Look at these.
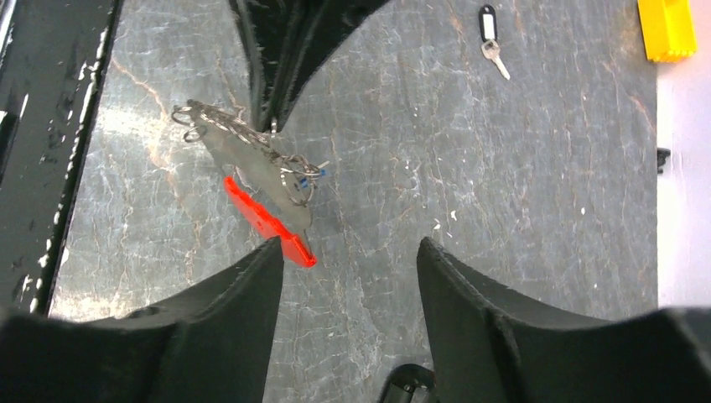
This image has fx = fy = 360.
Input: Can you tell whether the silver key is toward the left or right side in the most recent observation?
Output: Right.
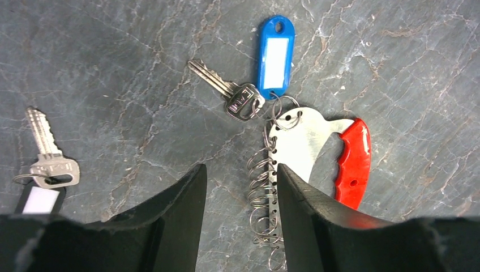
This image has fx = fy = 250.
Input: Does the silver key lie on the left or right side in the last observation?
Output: Left.
